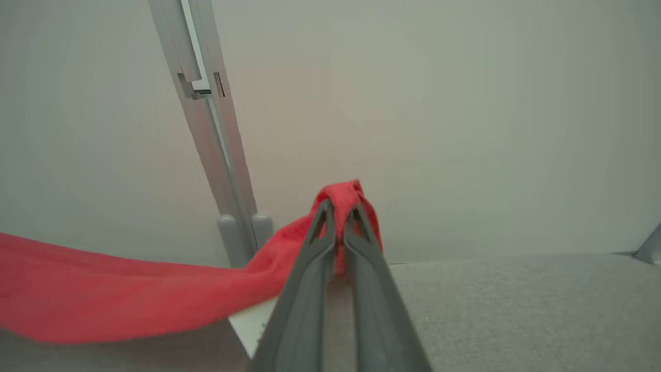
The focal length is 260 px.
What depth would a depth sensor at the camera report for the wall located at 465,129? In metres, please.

0.427 m.

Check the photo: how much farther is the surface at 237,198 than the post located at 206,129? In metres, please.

0.071 m.

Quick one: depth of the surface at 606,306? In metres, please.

0.220 m.

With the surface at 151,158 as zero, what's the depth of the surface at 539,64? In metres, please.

-0.063 m.

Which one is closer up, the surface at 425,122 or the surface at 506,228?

The surface at 425,122.

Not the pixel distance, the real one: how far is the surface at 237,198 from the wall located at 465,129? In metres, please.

0.425 m.

